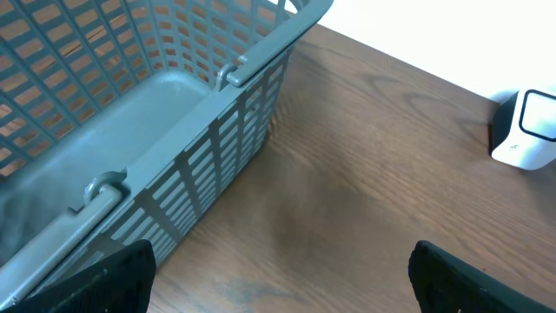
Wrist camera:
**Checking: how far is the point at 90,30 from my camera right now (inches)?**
The camera is 14.1 inches from the point at 90,30.

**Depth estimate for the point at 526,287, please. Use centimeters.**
Roughly 41.2 centimeters.

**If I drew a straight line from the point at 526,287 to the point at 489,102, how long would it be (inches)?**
About 14.3 inches, straight-line.

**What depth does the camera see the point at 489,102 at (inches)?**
The camera is 23.2 inches from the point at 489,102.

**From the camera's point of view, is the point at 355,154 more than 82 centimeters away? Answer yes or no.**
no

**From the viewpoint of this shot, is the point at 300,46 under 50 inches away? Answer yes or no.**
yes

